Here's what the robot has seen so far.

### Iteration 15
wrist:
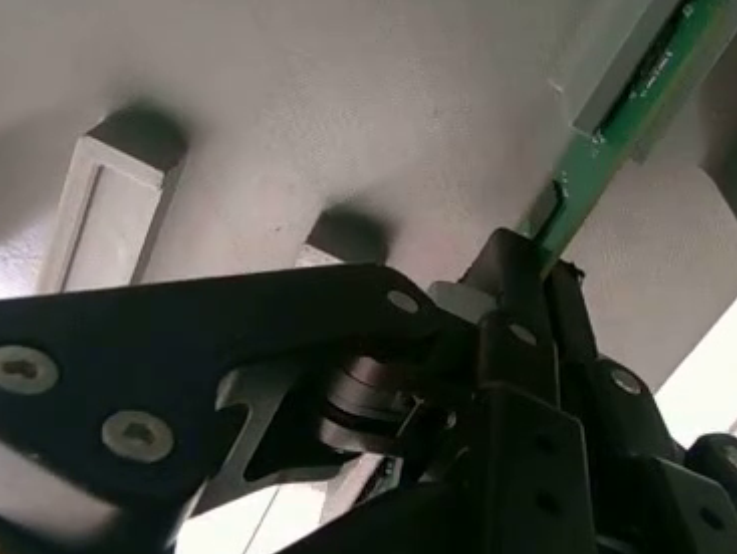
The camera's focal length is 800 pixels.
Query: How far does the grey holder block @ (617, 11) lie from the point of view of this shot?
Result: Around 14 centimeters.

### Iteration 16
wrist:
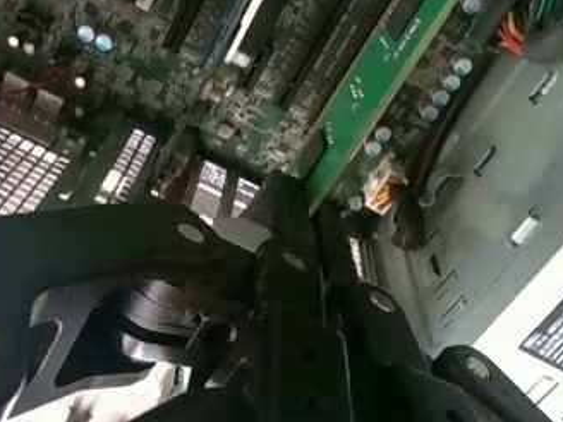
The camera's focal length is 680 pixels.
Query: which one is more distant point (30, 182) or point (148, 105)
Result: Point (148, 105).
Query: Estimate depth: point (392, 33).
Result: Around 16 centimeters.
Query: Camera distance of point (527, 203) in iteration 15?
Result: Around 17 centimeters.
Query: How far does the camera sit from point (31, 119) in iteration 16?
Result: Around 34 centimeters.
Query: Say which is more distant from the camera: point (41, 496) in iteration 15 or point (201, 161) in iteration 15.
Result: Point (201, 161) in iteration 15.
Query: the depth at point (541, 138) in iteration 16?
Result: Around 27 centimeters.
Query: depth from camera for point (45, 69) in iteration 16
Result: Around 34 centimeters.
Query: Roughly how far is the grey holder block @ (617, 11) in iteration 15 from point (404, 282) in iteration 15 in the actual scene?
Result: Around 6 centimeters.
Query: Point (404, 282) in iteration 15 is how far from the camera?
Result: Around 13 centimeters.
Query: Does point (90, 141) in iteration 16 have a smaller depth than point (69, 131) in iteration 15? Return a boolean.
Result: False
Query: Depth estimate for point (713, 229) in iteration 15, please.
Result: Around 16 centimeters.
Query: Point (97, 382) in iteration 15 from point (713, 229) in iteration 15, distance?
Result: Around 13 centimeters.
